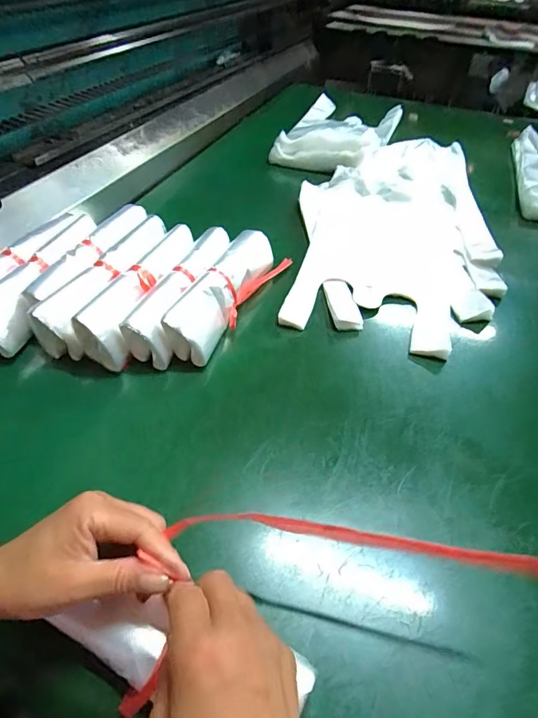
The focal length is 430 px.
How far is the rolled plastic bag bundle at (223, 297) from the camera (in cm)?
52.5
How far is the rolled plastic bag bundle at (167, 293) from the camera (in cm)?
51.7
